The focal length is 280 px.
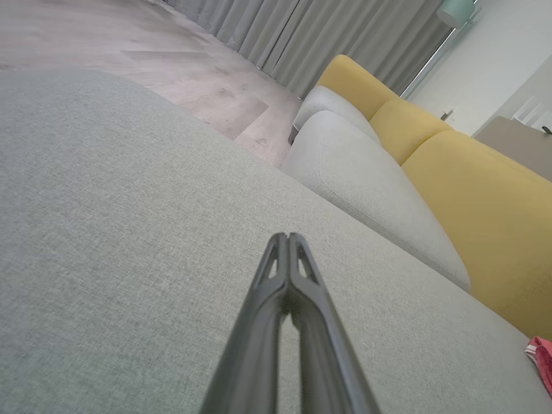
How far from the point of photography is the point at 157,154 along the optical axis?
285 mm

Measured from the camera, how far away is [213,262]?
0.704 feet

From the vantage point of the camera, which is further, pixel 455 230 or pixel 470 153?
pixel 470 153

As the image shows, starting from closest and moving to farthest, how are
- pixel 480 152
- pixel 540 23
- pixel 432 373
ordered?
pixel 432 373 → pixel 480 152 → pixel 540 23

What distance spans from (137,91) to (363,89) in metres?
2.567

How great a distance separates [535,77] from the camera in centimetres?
148.8

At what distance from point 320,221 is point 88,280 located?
27.2 cm

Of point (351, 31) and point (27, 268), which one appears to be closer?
point (27, 268)

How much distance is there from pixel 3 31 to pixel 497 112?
235.8 centimetres

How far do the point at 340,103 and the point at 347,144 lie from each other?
4.132 ft

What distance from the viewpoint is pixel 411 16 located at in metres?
2.945

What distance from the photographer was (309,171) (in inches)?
29.06

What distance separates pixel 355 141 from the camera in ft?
3.649

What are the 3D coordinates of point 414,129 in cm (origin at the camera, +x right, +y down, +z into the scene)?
(84.4, -47.2, 169.2)

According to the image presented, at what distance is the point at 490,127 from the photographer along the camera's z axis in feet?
5.233

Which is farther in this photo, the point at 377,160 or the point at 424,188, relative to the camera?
the point at 424,188

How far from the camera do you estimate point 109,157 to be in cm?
24.4

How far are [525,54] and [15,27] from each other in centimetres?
259.4

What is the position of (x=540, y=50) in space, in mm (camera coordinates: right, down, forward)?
(1536, -913, 1535)

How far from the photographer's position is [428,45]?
9.965 ft

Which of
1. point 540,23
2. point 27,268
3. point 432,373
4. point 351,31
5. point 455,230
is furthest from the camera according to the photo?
point 351,31

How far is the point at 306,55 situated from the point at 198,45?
1321 millimetres

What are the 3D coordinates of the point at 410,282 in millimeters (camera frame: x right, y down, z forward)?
(188, 105, 378)
